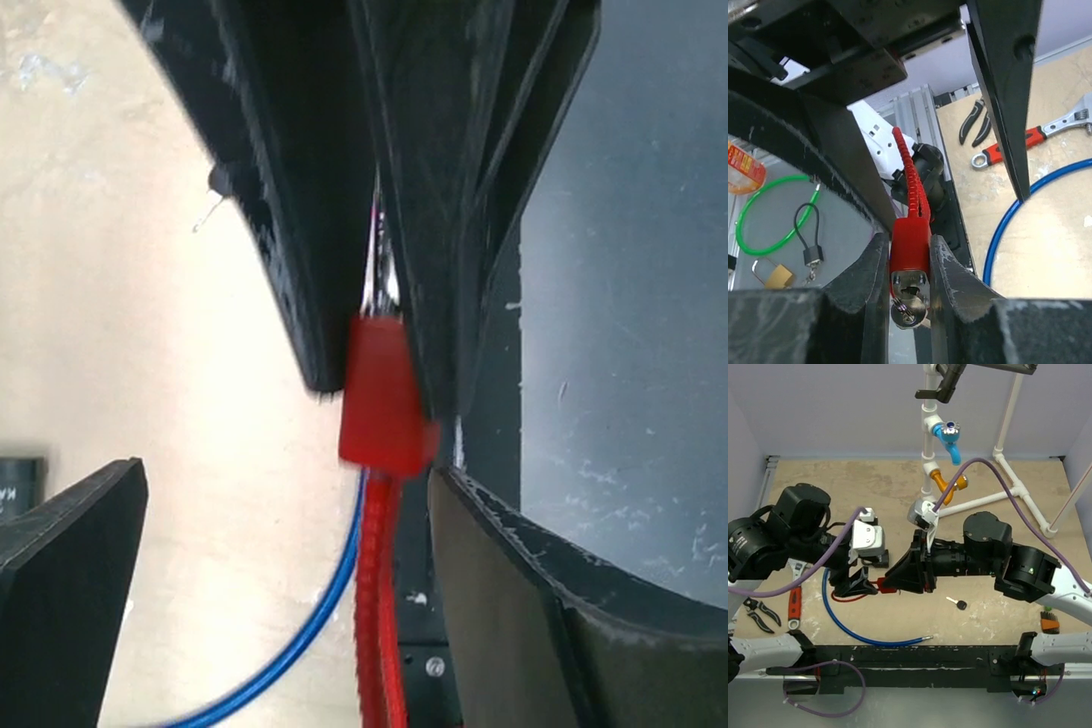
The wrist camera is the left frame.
side-to-side offset of the red lock at (383, 413) from fingertips

right: 2.0cm

Say the depth of the red lock at (383, 413).
a) 1.5cm b) 6.1cm c) 3.0cm d) 12.3cm

d) 12.3cm

